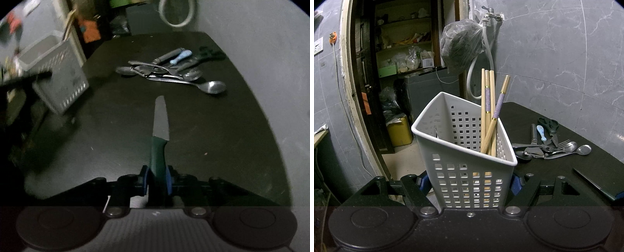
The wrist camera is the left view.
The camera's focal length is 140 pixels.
How far into the scene is the blue-handled spoon at (181,56), counting from the camera (mm)? No need to be exact. Write numbers in words. -> Three hundred twenty-eight millimetres
Which one is less deep in the scene, the spot at pixel (117,100) or the black table at (213,145)? -> The black table at (213,145)
How far back from the lens is the spot at pixel (243,135) (mm)? No need to be exact. Write numbers in words. -> One hundred eighty-three millimetres
Which is nearer in depth, the spot at pixel (138,223) or the spot at pixel (231,171)? -> The spot at pixel (138,223)
How big is the depth gap between the spot at pixel (227,57) and the spot at pixel (114,221) (mm)? No need to be exact. Write numbers in words. -> Two hundred sixty-nine millimetres
How far is the spot at pixel (47,115) from where the picture was taken (mm)? No need to be exact. Write numbers in words. -> Two hundred seventy-seven millimetres
What is the true 3D distance from the blue-handled spoon at (181,56) to the black table at (213,145) (mm)? No need to be exact. Write numbers in words. -> Two hundred sixty millimetres
How far is the spot at pixel (47,115) to the spot at pixel (117,100) (mm)? No need to be exact. Write numbers in words. -> One hundred ninety-four millimetres
